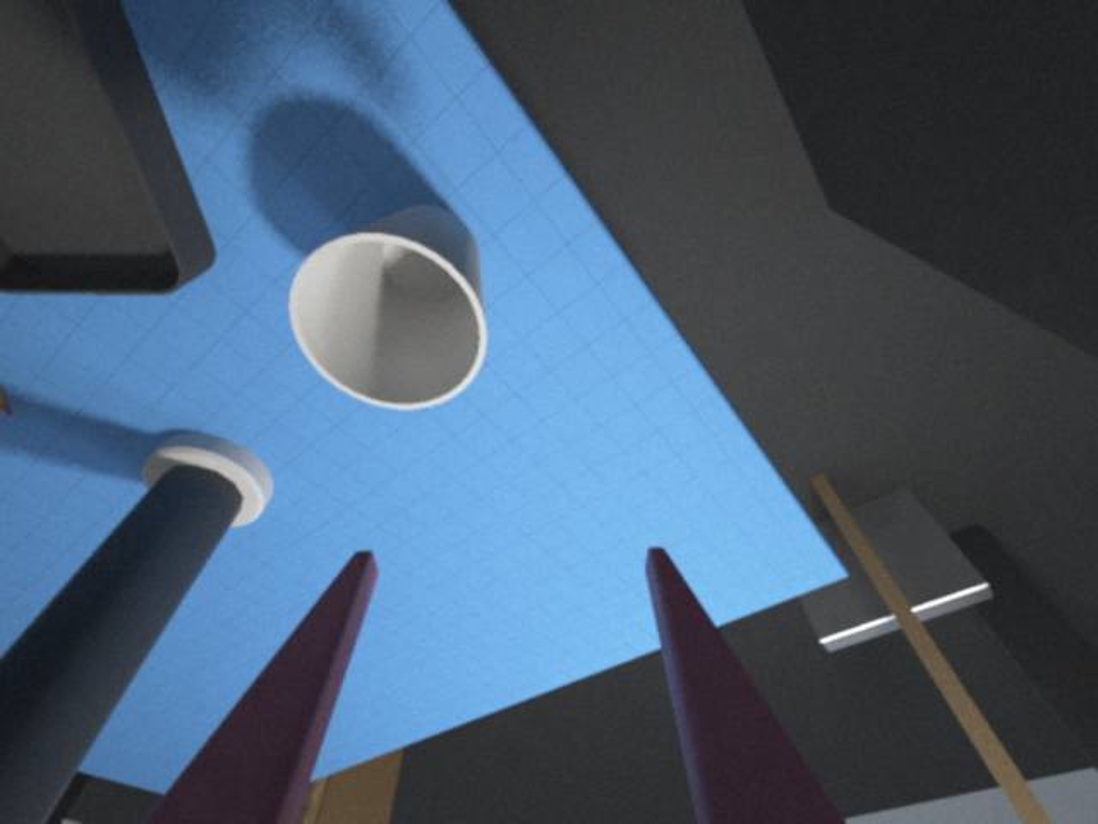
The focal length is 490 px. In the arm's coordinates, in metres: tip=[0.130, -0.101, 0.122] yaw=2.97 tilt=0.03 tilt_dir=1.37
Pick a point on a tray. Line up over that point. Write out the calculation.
Tray: at (83, 162)
Going straight down, the gripper lands at: (528, 273)
Error right in the image ≈ -0.241 m
Error up in the image ≈ 0.066 m
Image right, in the arm's axes = (cos(yaw), sin(yaw)) = (cos(2.97), sin(2.97)) = (-0.985, 0.171)
Image up, in the arm's axes = (-sin(yaw), cos(yaw)) = (-0.171, -0.985)
Move = error right * image right + error up * image up = -0.241 * (-0.985, 0.171) + 0.066 * (-0.171, -0.985) = (0.226, -0.106) m
Target = tip + move = (0.130, -0.101) + (0.226, -0.106) = (0.356, -0.207) m
Distance to move = sqrt(0.226^2 + (-0.106)^2) = 0.250 m
Lined up already (within 0.02 m)? 0.250 >= 0.02, so no
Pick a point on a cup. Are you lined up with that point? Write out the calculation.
Cup: at (395, 309)
Going straight down, the gripper lands at: (528, 273)
Error right in the image ≈ -0.080 m
Error up in the image ≈ -0.013 m
Image right, in the arm's axes = (cos(yaw), sin(yaw)) = (cos(2.97), sin(2.97)) = (-0.985, 0.171)
Image up, in the arm's axes = (-sin(yaw), cos(yaw)) = (-0.171, -0.985)
Move = error right * image right + error up * image up = -0.080 * (-0.985, 0.171) + (-0.013) * (-0.171, -0.985) = (0.081, -0.001) m
Target = tip + move = (0.130, -0.101) + (0.081, -0.001) = (0.211, -0.102) m
Distance to move = sqrt(0.081^2 + (-0.001)^2) = 0.081 m
Lined up (within 0.02 m)? 0.081 >= 0.02, so no
